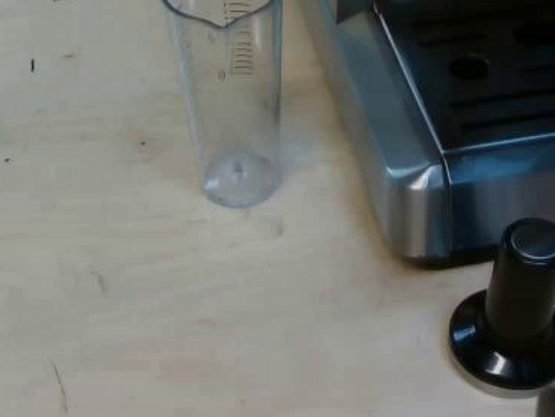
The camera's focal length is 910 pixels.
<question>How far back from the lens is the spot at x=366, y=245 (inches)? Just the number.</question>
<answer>17.2</answer>
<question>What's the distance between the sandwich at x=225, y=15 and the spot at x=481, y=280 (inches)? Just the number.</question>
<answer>Not in view.</answer>
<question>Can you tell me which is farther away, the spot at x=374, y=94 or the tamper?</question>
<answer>spot at x=374, y=94</answer>
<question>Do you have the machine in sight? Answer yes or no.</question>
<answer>Yes.</answer>
